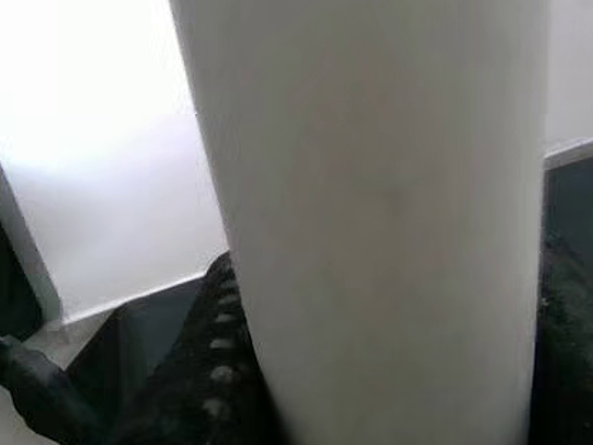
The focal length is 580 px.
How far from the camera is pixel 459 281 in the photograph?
0.05 metres

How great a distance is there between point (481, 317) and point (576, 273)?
24 millimetres

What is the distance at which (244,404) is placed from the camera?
6.4 centimetres

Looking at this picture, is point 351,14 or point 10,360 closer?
point 351,14

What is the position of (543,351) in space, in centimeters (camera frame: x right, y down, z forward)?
(2.8, 1.5, 6.4)

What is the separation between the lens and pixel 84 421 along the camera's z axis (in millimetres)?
207

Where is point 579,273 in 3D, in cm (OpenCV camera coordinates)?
(3.6, 0.6, 7.0)

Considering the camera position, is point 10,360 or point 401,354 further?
point 10,360

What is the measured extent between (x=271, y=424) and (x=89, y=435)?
0.16m

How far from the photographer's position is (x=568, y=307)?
0.07 m

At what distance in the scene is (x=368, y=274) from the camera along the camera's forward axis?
0.171 ft

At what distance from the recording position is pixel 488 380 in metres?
0.06

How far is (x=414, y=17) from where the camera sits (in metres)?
0.05

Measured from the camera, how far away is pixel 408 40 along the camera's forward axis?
0.153ft

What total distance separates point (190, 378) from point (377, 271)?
0.98 inches

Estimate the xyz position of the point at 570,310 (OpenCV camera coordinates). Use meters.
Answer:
(0.032, 0.010, 0.064)

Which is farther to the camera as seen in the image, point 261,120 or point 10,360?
point 10,360

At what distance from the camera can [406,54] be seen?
4.7 cm

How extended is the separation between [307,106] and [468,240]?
0.061ft
